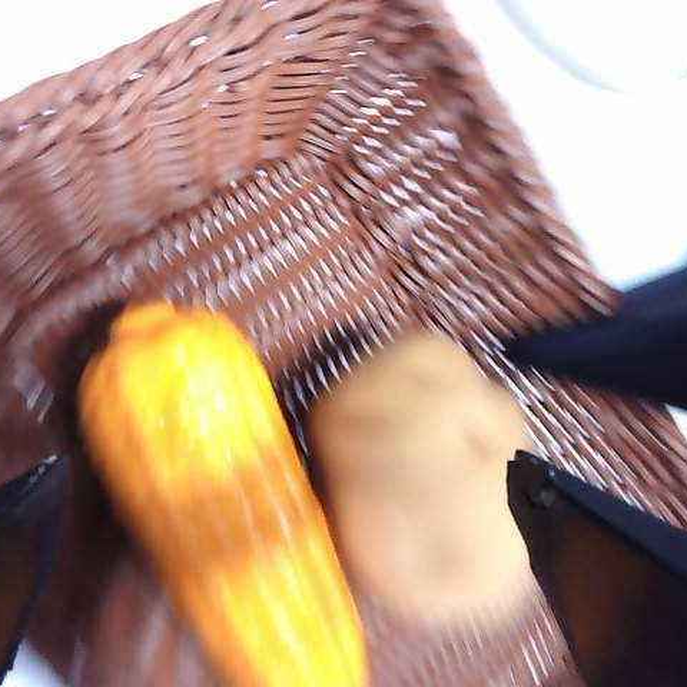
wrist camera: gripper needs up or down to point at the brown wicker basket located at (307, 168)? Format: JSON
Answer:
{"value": "up"}
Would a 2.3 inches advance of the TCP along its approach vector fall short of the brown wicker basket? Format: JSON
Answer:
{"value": true}
